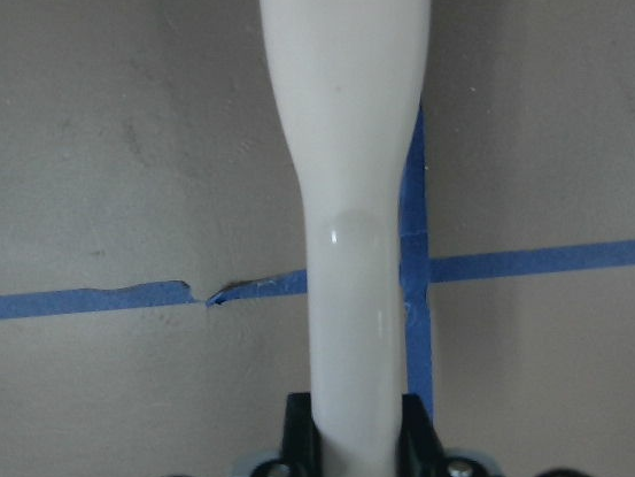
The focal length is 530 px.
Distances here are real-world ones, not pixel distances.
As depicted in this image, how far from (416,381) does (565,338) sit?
59mm

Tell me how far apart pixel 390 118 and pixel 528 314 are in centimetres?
11.3

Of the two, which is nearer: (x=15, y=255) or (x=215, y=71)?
(x=215, y=71)

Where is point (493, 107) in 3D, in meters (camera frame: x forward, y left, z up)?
(0.174, -0.057, 0.043)

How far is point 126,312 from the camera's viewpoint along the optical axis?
0.205 meters

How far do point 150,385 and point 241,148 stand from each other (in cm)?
10.6

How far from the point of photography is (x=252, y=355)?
0.211 m

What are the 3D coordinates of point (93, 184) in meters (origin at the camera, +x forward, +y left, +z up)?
(0.186, 0.079, 0.019)

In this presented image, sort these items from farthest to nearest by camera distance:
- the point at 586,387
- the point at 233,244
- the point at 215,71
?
the point at 586,387 → the point at 233,244 → the point at 215,71

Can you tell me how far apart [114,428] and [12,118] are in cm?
13.1

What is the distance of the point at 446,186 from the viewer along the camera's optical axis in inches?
7.25

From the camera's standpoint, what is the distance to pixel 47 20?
167 millimetres

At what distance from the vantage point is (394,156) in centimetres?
13.0

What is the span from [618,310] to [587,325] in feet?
0.040

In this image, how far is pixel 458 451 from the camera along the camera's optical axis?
0.224 metres

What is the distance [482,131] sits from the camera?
0.581 feet

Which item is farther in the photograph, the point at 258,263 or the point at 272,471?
the point at 258,263

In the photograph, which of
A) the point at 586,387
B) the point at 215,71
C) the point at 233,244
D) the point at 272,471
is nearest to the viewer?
the point at 272,471

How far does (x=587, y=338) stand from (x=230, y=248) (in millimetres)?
140

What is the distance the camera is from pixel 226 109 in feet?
0.578

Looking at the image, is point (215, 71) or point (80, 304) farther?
point (80, 304)

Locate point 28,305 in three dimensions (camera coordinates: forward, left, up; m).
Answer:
(0.204, 0.112, -0.026)

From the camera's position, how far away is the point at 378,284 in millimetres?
130
